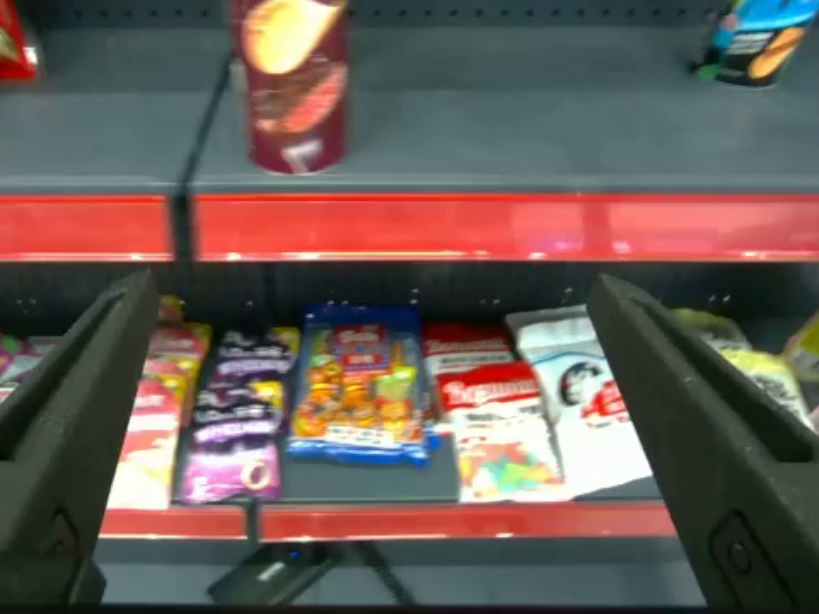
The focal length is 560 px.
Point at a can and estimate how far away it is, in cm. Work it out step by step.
Pixel: (289, 31)
Endpoints: (246, 86), (347, 86)
Size in pixels = 347 - 246 = 101 px
Physical size: about 5.7 cm
Distance from the camera = focal length * physical size / size in pixels = 560 * 5.7 / 101 = 31.6 cm
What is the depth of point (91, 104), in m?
0.426
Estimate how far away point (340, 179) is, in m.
0.340
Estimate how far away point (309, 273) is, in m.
0.779
